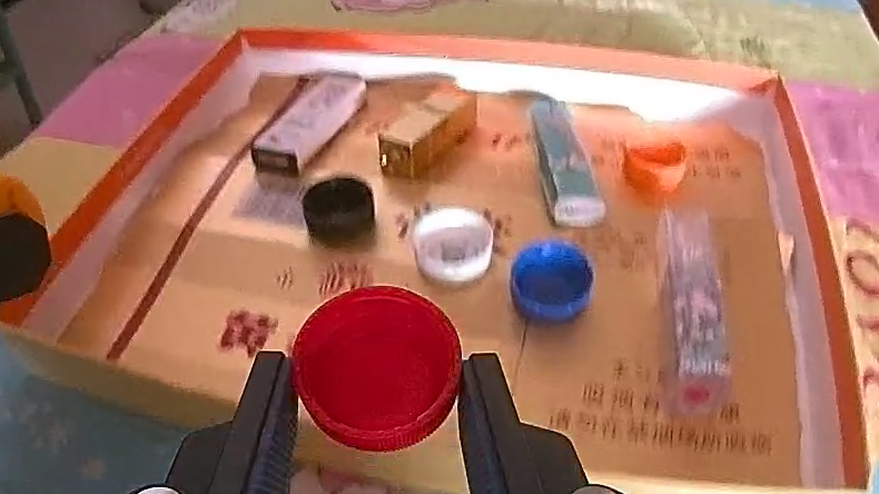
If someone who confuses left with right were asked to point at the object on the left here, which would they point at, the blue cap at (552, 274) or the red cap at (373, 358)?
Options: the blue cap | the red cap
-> the blue cap
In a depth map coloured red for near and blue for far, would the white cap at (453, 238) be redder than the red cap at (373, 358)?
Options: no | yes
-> no
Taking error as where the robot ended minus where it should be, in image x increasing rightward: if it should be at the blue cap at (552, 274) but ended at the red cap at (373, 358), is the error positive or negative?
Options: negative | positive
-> negative
